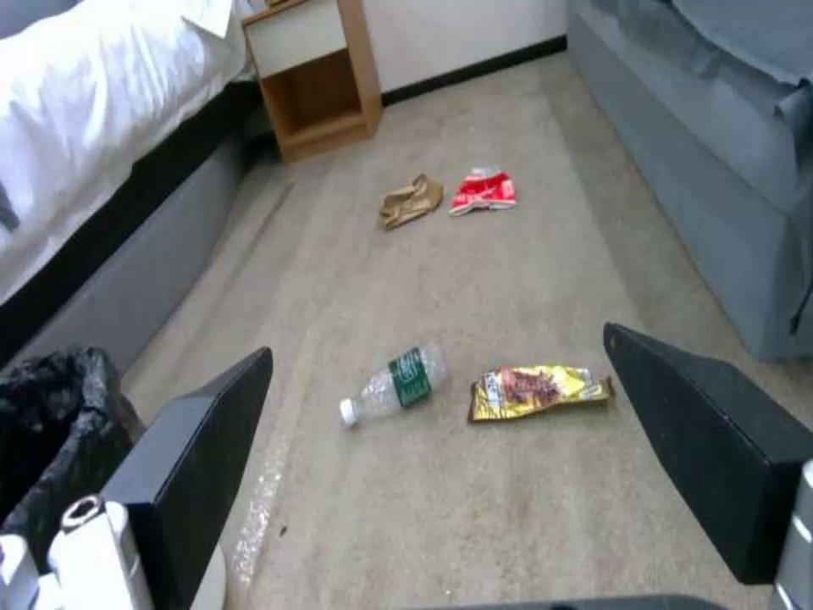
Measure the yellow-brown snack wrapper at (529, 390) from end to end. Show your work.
True size: about 19.9 cm
Edge pixels: (472, 395), (610, 385)
Size in the image = sqrt((610 - 472)^2 + (395 - 385)^2) = 138 px
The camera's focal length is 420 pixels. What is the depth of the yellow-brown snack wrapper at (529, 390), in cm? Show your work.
Depth = focal length * true size / size in the image = 420 * 19.9 / 138 = 60.6 cm
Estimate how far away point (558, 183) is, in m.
1.041
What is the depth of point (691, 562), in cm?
43.6
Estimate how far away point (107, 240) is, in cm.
100.1
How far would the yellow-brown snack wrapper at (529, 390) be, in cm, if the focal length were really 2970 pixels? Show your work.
Depth = focal length * true size / size in the image = 2970 * 19.9 / 138 = 428.3 cm
